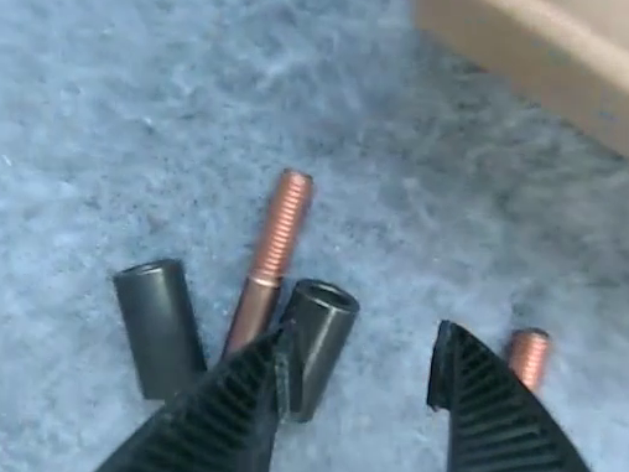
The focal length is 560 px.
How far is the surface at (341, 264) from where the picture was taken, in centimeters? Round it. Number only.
15
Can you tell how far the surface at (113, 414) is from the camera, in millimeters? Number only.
169
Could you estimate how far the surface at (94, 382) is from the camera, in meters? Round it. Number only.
0.17
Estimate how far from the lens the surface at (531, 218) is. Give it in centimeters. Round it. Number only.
14
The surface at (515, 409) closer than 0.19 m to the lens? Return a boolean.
True
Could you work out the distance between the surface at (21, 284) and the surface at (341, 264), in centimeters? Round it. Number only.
9
